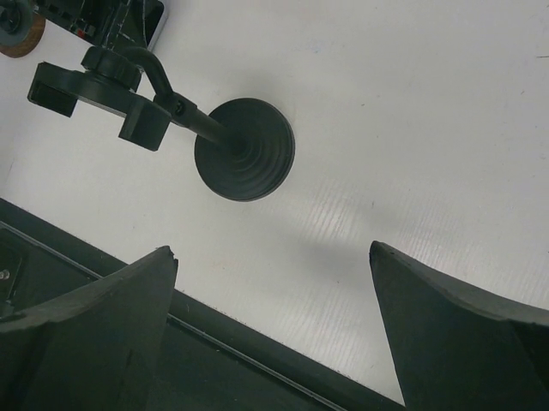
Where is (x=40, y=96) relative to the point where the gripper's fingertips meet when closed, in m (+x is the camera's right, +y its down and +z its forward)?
(-0.126, -0.079, 0.030)

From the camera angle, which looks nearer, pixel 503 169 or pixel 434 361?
pixel 434 361

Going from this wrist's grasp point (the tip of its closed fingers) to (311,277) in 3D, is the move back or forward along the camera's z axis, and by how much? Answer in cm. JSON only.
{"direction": "forward", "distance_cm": 19.2}

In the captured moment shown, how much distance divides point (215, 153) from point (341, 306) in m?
0.206

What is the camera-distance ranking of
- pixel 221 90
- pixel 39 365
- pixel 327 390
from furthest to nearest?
pixel 221 90 > pixel 327 390 > pixel 39 365

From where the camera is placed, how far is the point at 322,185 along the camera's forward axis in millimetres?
344

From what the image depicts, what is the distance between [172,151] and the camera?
0.394 m

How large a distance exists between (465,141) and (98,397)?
0.336 metres

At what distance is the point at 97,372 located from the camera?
8.3 centimetres

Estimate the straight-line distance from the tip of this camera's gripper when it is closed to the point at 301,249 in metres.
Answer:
0.199

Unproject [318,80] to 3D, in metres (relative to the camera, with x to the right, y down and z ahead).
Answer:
(0.045, -0.137, 0.351)

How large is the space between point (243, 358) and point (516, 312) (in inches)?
12.84

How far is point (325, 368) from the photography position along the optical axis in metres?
0.333

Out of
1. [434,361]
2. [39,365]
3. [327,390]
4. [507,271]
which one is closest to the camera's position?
[39,365]

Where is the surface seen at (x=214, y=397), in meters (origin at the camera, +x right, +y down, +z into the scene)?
(-0.066, 0.202, 0.357)

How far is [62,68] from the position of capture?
172mm

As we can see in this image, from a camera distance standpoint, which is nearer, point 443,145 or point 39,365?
point 39,365

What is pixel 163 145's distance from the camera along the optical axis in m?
0.398

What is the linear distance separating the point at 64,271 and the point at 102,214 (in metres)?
0.091

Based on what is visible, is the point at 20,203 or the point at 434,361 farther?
the point at 20,203

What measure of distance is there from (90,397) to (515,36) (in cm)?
40.2

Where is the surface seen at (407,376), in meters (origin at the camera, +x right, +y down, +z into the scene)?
(0.043, 0.055, 0.109)

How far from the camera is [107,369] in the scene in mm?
88

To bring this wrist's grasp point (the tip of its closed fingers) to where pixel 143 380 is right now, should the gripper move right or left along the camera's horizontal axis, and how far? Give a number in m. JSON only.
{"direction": "left", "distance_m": 0.042}

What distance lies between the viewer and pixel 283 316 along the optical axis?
347 mm

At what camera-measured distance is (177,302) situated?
38.2 cm

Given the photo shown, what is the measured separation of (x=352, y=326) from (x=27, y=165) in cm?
47.0
